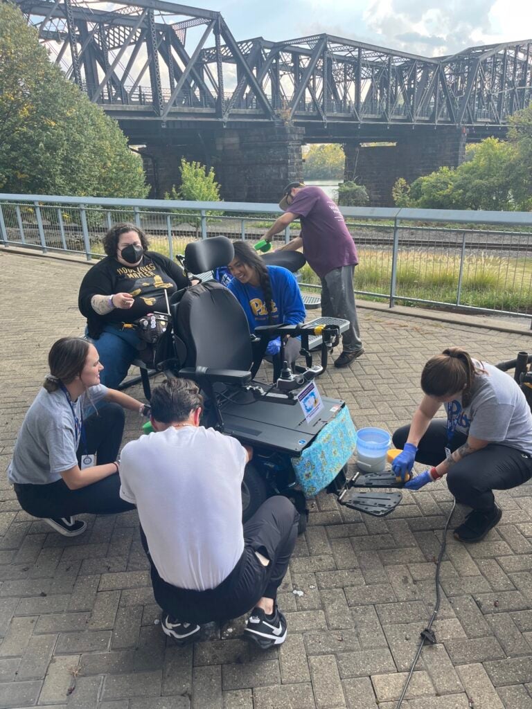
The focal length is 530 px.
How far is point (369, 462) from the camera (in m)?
3.490
